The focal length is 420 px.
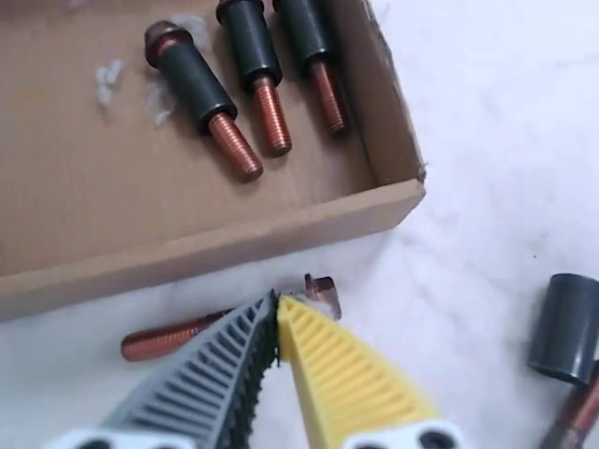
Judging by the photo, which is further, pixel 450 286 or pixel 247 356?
pixel 450 286

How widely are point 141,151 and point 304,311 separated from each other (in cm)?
11.6

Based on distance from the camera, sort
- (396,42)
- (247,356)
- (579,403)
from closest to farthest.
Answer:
(247,356) < (579,403) < (396,42)

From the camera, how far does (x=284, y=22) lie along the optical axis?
21.3 cm

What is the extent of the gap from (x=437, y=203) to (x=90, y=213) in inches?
5.91

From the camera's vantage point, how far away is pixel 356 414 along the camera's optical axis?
8.6 cm

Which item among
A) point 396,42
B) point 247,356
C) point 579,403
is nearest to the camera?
point 247,356

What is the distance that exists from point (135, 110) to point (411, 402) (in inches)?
6.89

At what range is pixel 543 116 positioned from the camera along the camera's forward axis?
201 mm

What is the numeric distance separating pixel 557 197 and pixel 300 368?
14.7 centimetres

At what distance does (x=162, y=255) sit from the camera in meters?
0.137

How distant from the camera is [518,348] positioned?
16.2cm

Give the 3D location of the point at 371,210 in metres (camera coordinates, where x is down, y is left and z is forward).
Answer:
(-0.005, -0.025, 0.147)

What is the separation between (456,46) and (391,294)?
0.135m

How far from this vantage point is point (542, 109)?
0.202 m

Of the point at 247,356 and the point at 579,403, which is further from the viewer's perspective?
the point at 579,403

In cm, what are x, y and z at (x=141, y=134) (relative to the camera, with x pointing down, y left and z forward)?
(-4.2, 7.3, 19.5)

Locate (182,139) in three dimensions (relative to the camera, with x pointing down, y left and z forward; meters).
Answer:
(-0.039, 0.054, 0.195)

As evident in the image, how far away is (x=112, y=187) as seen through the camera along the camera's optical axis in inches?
7.36

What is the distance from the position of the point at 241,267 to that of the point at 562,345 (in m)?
0.123

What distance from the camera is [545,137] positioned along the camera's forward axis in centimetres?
19.7

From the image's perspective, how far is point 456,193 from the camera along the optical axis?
0.186m
